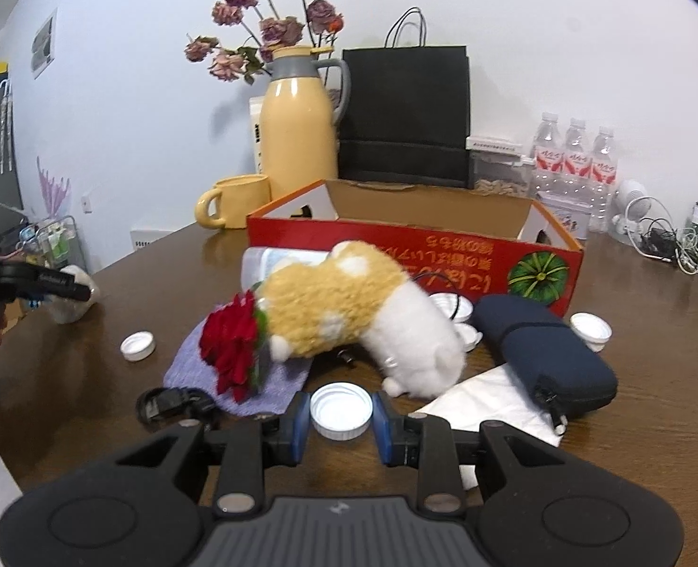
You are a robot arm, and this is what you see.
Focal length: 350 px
### What depth does the camera see point x=504, y=171 at?
[1] 111.3 cm [2] 56.0 cm
[2]

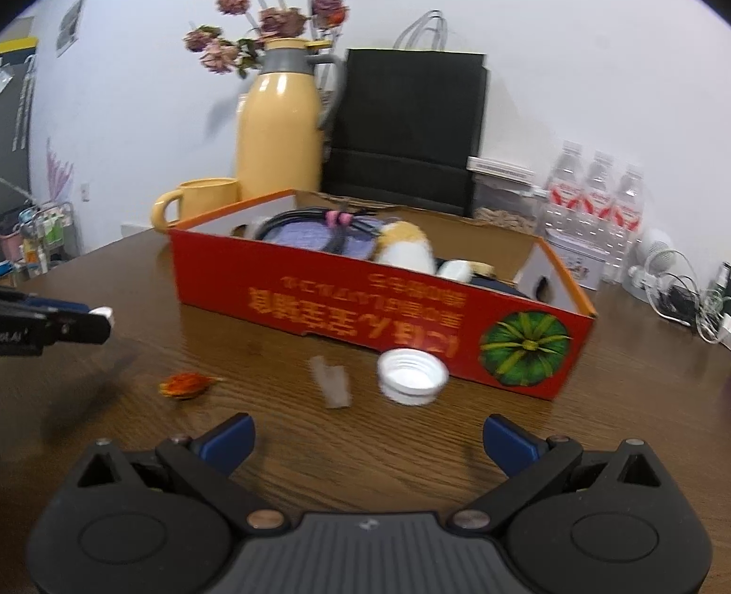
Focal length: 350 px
### What depth does the camera see point x=439, y=280 at?
[1] 20.5 cm [2] 11.3 cm [3] 6.3 cm
[1]

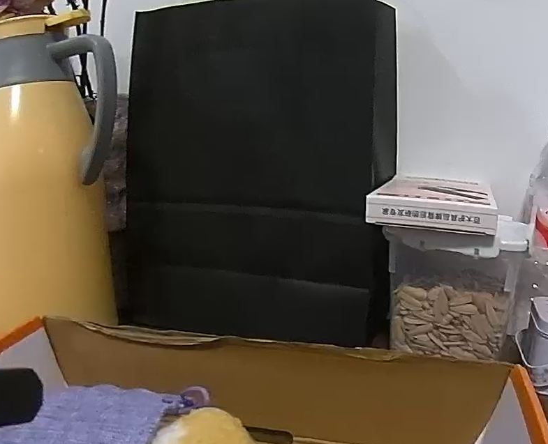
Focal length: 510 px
### What depth does the camera see point x=323, y=231 at?
[1] 43.8 cm [2] 15.9 cm [3] 9.6 cm [4] 26.4 cm
[1]

